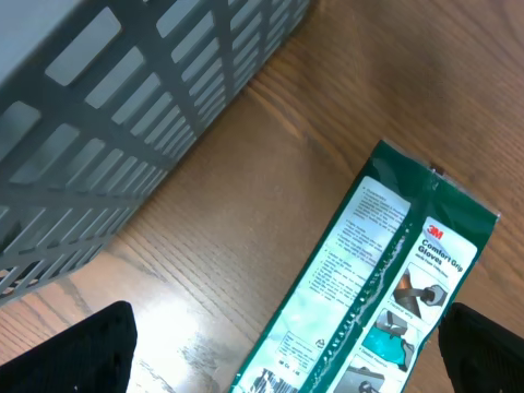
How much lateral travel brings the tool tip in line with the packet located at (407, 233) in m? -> right by 0.115 m
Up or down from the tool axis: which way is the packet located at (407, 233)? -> down
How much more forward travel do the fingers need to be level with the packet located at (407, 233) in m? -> 0.213 m
